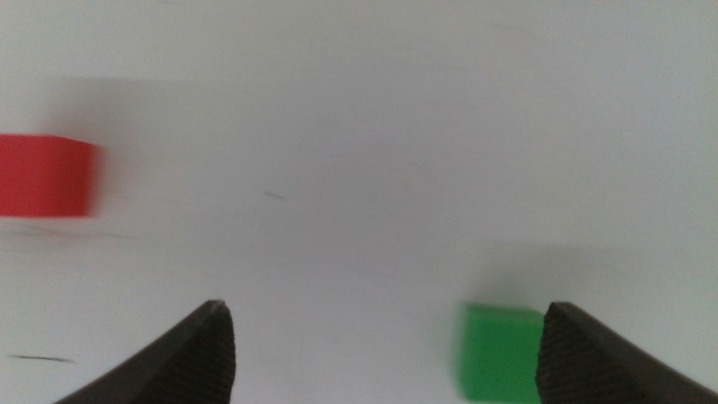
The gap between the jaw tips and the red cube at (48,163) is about 28.2 cm.
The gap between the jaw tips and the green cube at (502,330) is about 19.2 cm.
